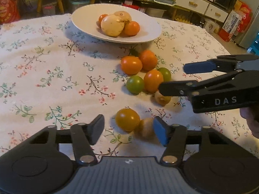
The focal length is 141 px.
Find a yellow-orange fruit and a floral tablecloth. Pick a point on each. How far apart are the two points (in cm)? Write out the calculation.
Yellow-orange fruit: at (127, 119), depth ≈ 15.8 cm
Floral tablecloth: at (38, 74), depth ≈ 19.7 cm
Offset across the image ≈ 15.8 cm
Depth offset = 19.7 - 15.8 = 3.9 cm
Total distance = √(offset across the image² + depth offset²) = √(15.8² + 3.9²) = 16.3 cm
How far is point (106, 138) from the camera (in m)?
0.163
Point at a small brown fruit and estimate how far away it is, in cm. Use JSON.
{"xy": [147, 127], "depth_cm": 16.5}
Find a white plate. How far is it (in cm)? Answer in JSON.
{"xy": [88, 13], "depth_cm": 30.9}
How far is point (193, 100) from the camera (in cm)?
11.7
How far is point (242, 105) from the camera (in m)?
0.092
